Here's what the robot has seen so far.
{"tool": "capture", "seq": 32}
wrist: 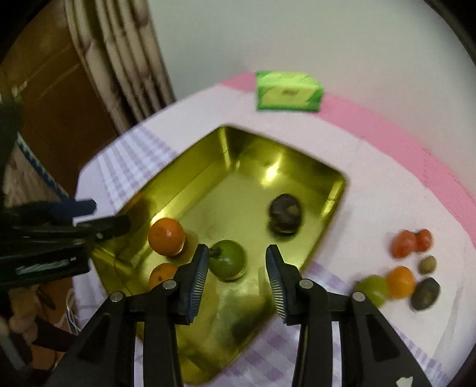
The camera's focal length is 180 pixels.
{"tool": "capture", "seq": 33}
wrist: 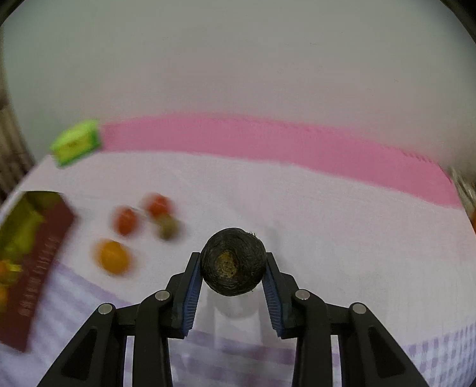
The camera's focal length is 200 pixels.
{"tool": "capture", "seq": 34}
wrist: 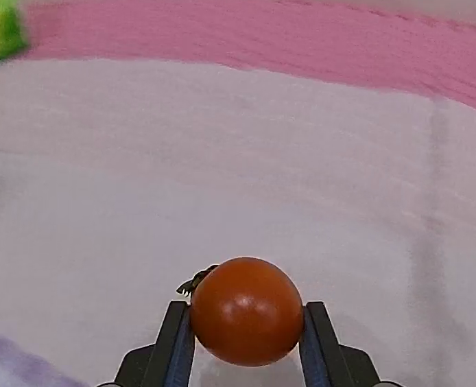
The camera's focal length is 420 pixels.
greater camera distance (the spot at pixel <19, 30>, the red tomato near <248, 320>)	the spot at pixel <19, 30>
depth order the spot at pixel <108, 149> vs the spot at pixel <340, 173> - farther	the spot at pixel <108, 149>
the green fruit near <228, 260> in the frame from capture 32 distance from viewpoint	14 cm
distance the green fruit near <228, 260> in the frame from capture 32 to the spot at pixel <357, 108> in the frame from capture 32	45 cm
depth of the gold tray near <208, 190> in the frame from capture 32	23 cm
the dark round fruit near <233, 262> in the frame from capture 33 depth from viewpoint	10 cm
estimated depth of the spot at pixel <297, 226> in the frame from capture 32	18 cm
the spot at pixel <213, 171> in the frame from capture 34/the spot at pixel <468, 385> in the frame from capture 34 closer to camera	the spot at pixel <468, 385> in the frame from capture 34
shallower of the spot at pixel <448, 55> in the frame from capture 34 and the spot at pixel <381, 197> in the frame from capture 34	the spot at pixel <381, 197> in the frame from capture 34
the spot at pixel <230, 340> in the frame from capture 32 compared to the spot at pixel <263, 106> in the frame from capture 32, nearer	the spot at pixel <230, 340> in the frame from capture 32
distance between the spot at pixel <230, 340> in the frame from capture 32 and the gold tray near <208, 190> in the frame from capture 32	17 cm
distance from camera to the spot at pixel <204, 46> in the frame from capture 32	53 cm
